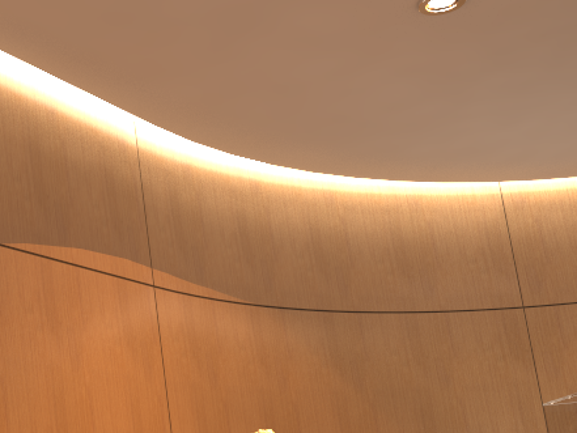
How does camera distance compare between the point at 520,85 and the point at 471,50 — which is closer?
the point at 471,50

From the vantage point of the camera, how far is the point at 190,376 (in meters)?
5.00

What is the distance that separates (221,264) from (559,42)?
1.79 metres

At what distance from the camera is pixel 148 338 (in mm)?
4786

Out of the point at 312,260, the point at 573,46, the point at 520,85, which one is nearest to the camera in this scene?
the point at 573,46

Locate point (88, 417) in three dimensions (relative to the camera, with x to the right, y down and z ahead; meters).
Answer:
(-0.75, 0.75, 4.25)

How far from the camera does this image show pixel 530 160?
639 centimetres

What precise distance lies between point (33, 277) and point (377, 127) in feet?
6.66

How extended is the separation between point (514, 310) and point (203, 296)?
82.9 inches

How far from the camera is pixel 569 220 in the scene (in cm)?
683

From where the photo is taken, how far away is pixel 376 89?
5105 millimetres

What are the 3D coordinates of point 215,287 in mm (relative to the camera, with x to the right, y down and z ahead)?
(-340, 328, 5362)

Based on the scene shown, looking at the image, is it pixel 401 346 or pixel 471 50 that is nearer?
pixel 471 50

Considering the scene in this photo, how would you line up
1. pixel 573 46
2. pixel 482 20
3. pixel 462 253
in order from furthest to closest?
pixel 462 253
pixel 573 46
pixel 482 20

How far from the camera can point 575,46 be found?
16.4 ft

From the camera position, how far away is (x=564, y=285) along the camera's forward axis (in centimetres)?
670

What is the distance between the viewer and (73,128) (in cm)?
469

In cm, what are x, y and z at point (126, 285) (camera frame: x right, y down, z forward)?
(-67, 28, 473)

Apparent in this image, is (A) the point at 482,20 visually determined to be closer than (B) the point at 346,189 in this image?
Yes

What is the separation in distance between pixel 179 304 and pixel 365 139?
1.28 meters

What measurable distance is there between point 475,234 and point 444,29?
222 cm

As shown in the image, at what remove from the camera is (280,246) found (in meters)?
5.84

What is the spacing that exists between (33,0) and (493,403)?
11.7 ft
